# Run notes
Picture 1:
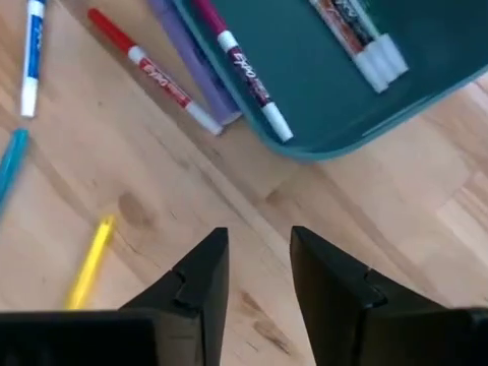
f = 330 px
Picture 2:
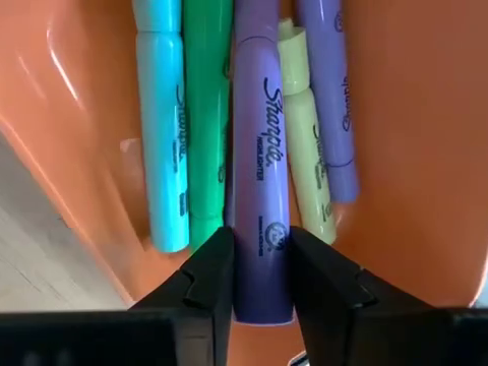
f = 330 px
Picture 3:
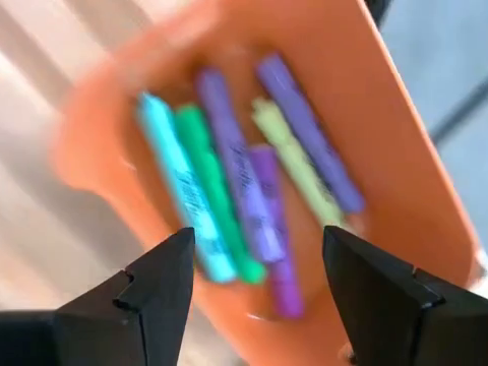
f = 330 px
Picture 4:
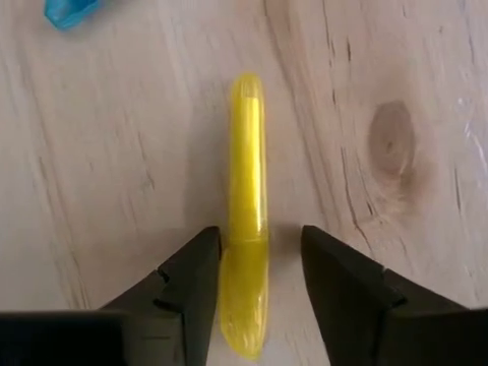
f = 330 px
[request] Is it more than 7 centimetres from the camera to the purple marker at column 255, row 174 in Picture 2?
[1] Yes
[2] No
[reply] [1]
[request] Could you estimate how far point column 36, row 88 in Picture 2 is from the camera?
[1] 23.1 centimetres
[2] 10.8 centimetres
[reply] [2]
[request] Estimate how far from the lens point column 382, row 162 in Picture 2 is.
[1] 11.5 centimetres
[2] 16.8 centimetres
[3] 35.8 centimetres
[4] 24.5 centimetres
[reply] [2]
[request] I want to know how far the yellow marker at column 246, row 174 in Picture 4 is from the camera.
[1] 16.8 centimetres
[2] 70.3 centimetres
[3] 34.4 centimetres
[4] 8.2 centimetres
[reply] [4]
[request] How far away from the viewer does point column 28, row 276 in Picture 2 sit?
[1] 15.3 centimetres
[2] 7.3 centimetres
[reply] [1]
